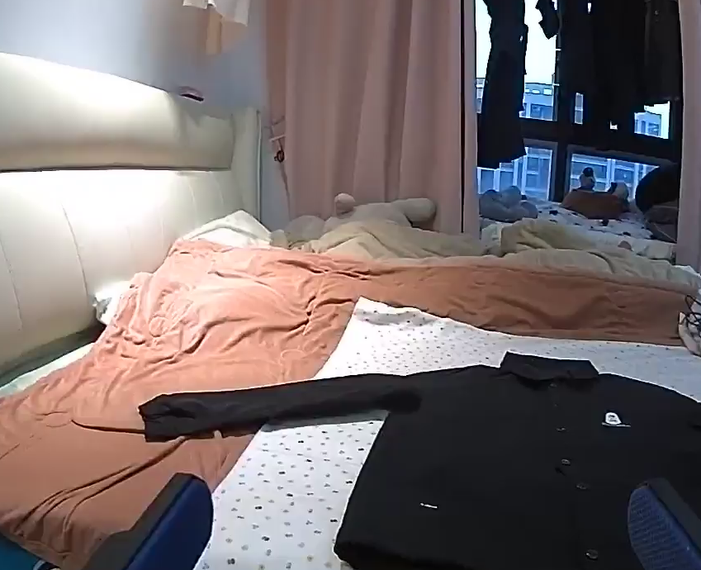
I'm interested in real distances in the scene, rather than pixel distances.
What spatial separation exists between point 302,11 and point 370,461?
188.5 centimetres

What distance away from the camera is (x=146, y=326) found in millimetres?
1028

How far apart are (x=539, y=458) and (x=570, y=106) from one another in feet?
8.075

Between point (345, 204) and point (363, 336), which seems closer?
point (363, 336)

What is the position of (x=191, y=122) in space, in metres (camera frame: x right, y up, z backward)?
(-0.534, 0.541, -1.571)

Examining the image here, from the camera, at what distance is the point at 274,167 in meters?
2.070

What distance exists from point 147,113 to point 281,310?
0.716 meters

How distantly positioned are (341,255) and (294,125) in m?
0.835

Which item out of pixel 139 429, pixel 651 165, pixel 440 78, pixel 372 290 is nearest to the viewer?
pixel 139 429

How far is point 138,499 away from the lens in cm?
49.2

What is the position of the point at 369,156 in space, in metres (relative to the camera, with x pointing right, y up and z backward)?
(0.066, 0.501, -1.936)

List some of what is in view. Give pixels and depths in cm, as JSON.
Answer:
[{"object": "dotted white sheet", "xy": [286, 494], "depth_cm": 52.2}, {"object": "padded headboard", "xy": [30, 220], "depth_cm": 86.8}, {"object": "orange blanket", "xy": [154, 370], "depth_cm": 89.0}, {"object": "black buttoned shirt", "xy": [544, 468], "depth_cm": 56.6}]

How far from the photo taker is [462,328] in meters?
1.173

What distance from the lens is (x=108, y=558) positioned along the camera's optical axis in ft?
0.249

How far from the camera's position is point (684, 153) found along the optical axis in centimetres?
166.6

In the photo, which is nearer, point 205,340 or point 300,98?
point 205,340

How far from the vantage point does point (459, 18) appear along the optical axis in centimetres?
171.9

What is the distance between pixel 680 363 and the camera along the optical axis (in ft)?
3.127
